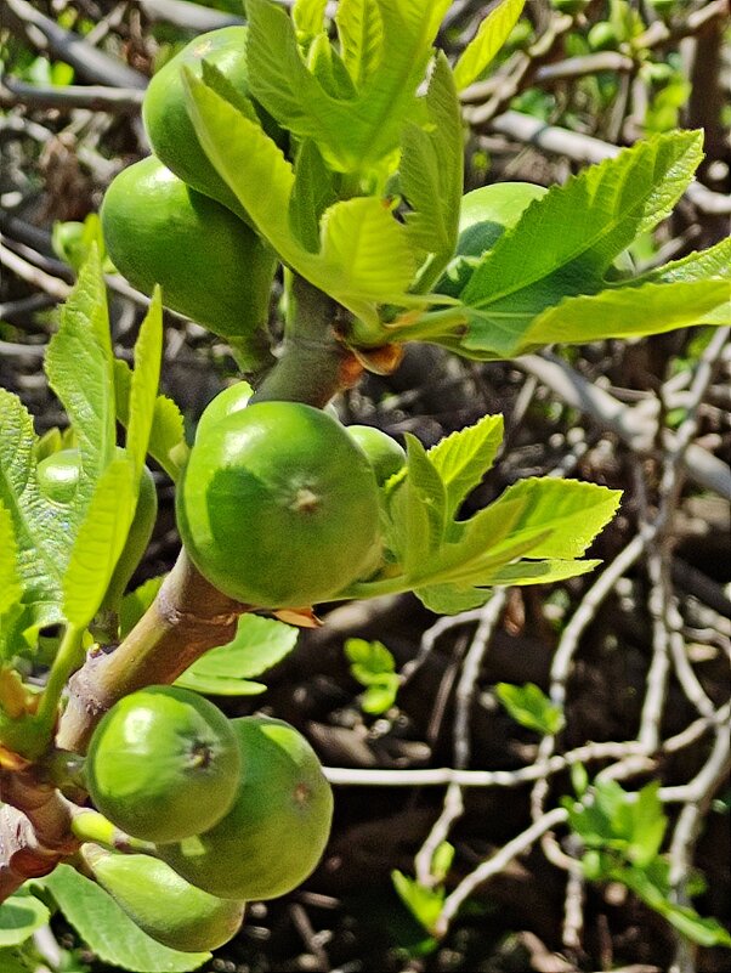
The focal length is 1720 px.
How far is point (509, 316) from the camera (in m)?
0.320
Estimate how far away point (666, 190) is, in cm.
32.3
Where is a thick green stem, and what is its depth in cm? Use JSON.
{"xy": [149, 650], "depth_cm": 34.6}
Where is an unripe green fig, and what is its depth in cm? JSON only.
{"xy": [188, 253], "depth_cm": 34.1}
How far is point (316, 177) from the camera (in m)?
0.318
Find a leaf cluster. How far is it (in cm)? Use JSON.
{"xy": [489, 535], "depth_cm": 31.4}
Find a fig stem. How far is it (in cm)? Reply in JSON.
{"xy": [54, 693], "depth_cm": 35.0}
